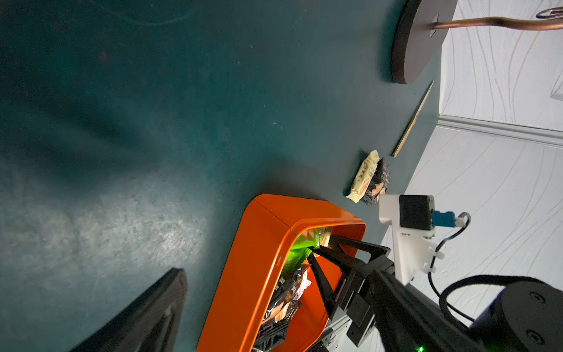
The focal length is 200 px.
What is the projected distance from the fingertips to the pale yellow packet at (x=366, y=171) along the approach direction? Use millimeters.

232mm

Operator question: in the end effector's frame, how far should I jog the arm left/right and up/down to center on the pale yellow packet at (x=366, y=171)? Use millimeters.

Right: 147mm and down: 62mm

